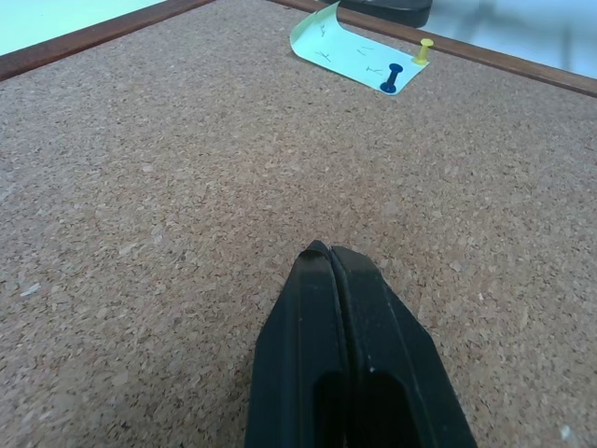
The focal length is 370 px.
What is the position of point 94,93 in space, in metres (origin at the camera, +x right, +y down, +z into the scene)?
(-0.089, -0.059, 0.160)

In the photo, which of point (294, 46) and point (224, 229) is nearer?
point (224, 229)

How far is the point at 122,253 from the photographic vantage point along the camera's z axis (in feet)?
0.350

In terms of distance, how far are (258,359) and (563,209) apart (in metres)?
0.131

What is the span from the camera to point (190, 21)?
219mm

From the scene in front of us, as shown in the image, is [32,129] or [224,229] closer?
[224,229]

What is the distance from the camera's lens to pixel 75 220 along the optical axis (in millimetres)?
113

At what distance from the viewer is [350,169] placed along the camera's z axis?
140mm

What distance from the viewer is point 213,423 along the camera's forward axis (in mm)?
81

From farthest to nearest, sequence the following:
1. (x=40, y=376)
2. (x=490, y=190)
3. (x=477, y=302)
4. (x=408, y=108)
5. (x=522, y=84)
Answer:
(x=522, y=84), (x=408, y=108), (x=490, y=190), (x=477, y=302), (x=40, y=376)

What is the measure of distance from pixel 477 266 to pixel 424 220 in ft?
0.073

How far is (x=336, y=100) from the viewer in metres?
0.172

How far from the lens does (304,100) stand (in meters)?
0.169

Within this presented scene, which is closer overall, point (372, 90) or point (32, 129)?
point (32, 129)

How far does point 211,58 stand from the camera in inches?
7.46

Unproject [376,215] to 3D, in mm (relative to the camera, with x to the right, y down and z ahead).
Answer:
(26, -4, 126)

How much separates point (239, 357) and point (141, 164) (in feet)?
0.263

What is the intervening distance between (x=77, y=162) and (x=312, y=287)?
103 millimetres

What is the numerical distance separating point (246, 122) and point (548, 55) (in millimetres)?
217

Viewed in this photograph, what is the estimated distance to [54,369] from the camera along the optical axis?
8.4cm

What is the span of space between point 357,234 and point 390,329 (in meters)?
0.056

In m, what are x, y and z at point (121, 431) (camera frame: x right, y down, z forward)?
(-0.038, 0.043, 0.078)

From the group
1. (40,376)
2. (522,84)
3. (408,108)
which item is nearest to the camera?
(40,376)
